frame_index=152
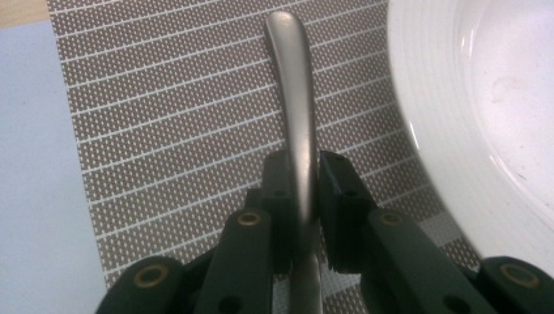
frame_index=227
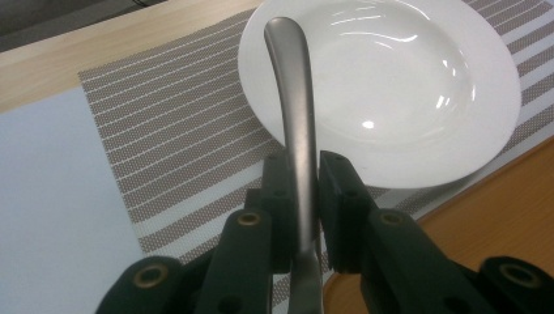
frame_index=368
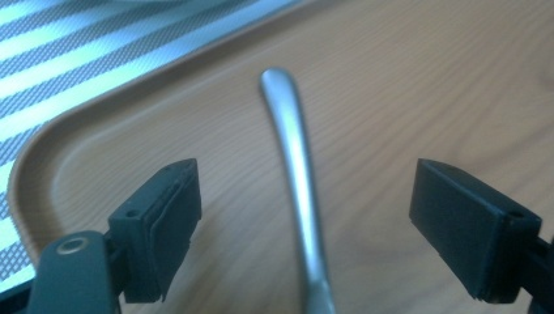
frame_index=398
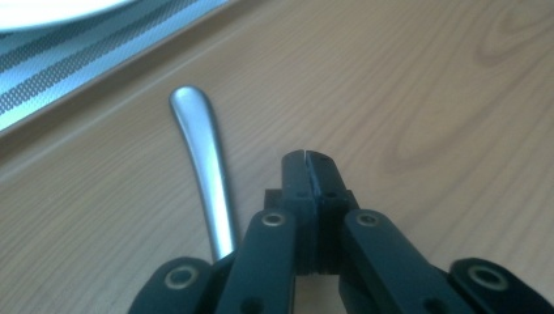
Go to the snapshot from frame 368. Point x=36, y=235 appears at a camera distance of 10.2 cm.
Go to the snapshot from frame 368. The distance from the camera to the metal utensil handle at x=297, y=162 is 13.6 cm.
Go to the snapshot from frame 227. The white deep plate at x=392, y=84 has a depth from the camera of 23.9 cm.
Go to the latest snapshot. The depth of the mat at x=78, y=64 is 14.7 cm.
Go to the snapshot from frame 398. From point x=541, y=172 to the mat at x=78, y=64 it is 24.3 cm.
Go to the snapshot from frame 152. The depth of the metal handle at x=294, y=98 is 10.7 cm.
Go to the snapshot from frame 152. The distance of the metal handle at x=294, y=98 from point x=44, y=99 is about 10.0 cm.
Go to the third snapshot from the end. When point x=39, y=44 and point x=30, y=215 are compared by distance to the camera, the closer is point x=30, y=215.
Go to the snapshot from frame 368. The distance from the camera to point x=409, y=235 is 13.2 cm.
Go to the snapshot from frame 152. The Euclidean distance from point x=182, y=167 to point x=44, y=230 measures 5.3 cm.
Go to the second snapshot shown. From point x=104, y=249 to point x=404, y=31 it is 29.3 cm.
